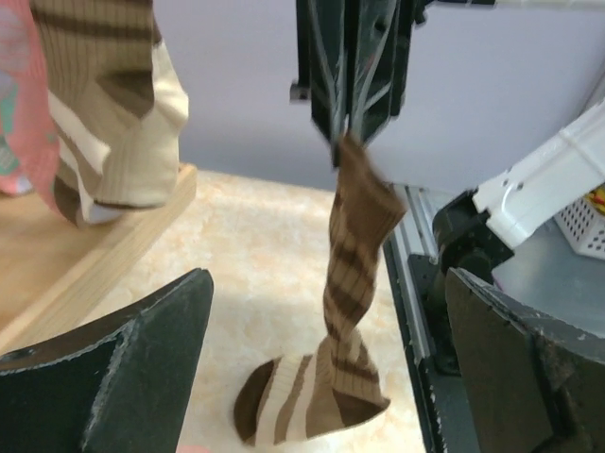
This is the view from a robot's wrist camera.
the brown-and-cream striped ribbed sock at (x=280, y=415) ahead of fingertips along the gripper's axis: 2.5 centimeters
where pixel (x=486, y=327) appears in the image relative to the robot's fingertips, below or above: below
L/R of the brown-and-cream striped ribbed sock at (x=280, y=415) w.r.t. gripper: left
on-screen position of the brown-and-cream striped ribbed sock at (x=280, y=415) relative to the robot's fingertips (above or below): below
